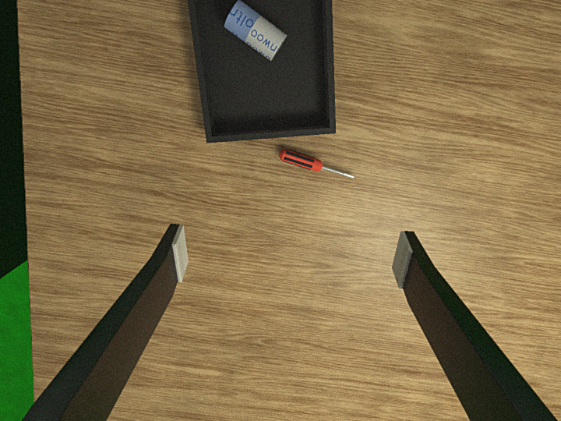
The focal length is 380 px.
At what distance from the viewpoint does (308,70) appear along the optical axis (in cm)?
36.3

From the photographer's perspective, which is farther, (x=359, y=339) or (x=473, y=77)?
(x=359, y=339)

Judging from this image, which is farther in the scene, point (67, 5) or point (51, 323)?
point (51, 323)

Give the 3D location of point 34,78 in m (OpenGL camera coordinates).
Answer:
(-0.234, 0.126, -0.366)

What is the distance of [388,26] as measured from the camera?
1.162 feet

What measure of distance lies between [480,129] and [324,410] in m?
0.382

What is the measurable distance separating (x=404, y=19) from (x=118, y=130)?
11.51 inches

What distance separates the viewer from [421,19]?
1.157ft

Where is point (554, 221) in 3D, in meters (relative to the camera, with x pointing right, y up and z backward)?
(0.295, -0.011, -0.414)

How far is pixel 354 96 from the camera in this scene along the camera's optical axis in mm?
373

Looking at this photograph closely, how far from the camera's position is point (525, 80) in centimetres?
37.0

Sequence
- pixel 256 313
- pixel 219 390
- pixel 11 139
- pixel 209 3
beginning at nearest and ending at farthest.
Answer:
1. pixel 209 3
2. pixel 256 313
3. pixel 219 390
4. pixel 11 139

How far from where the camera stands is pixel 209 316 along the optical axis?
448 millimetres

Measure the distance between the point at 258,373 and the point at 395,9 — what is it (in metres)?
0.423

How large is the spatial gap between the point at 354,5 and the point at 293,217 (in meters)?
0.210

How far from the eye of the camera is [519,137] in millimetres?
386

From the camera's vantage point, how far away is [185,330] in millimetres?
454
